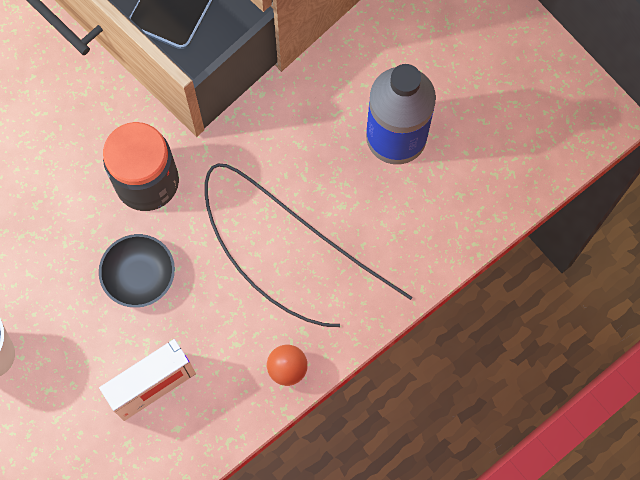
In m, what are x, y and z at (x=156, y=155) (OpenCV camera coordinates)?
(-0.168, -0.087, 1.271)

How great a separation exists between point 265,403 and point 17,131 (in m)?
0.41

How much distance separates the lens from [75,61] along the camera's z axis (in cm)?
140.7

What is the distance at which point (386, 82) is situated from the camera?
4.118 feet

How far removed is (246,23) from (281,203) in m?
0.22

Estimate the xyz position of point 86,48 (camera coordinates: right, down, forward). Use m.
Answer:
(-0.250, -0.205, 1.324)

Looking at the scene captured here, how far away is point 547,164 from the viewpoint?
1372 mm

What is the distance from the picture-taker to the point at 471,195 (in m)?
1.36

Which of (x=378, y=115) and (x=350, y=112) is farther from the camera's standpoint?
(x=350, y=112)

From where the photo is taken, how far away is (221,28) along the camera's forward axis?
141.0cm

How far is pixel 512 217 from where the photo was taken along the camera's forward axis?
4.443ft

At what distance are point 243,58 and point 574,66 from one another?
1.252ft

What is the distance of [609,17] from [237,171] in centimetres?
43.4

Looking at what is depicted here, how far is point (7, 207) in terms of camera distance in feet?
4.45

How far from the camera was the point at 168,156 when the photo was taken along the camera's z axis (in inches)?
50.74

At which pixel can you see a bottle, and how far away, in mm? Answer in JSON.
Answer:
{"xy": [400, 114], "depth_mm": 1255}

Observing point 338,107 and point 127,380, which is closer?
point 127,380
